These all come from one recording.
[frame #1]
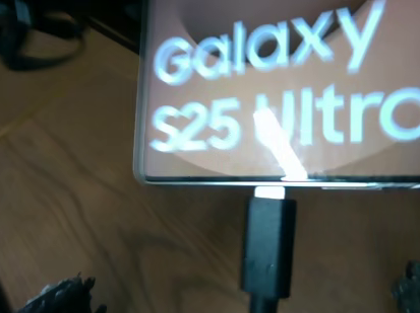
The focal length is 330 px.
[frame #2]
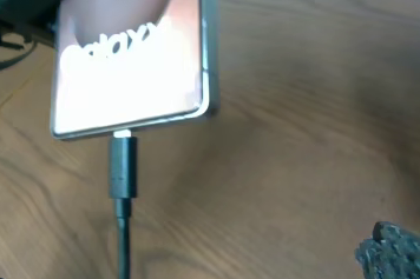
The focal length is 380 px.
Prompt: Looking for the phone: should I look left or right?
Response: left

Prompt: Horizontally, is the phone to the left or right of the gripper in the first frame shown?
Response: right

